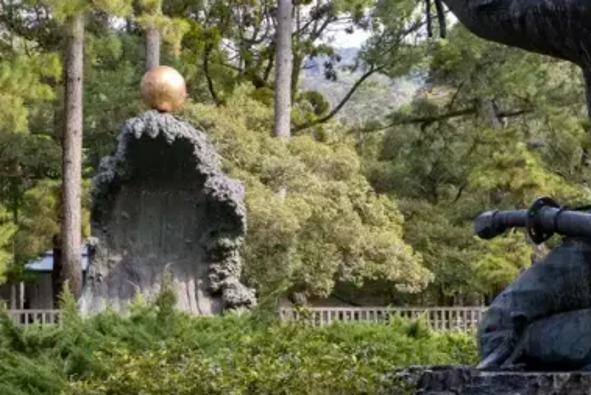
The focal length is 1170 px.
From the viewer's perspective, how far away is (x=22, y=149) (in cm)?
2303

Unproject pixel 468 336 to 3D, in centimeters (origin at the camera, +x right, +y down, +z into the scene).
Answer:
(193, 154, 1315)

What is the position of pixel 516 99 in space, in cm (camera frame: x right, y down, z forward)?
(505, -224, 2662)

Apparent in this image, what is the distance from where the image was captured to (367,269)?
65.6 feet

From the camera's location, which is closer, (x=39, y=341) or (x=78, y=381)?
(x=78, y=381)

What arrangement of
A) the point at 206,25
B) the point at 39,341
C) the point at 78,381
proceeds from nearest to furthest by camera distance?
the point at 78,381, the point at 39,341, the point at 206,25

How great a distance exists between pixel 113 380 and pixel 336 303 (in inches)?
876

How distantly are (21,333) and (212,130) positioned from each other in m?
9.62

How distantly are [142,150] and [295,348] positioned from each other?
27.5 ft

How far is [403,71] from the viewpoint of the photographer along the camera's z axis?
26.4m

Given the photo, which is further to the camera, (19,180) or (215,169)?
(19,180)

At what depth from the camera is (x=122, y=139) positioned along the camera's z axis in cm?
1472

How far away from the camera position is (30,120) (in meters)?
23.4

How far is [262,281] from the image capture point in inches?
725

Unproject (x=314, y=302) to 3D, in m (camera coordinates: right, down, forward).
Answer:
(0.43, 2.38, 27.01)

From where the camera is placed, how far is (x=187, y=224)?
15277 millimetres

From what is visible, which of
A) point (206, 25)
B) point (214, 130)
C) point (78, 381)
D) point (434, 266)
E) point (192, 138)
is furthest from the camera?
point (206, 25)

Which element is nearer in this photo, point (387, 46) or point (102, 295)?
point (102, 295)

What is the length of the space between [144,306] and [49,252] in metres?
16.1

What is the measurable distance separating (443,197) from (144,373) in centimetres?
2092

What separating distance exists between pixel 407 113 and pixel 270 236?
9.96m

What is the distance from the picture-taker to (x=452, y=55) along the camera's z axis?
24.8 metres

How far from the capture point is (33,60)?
1707 centimetres
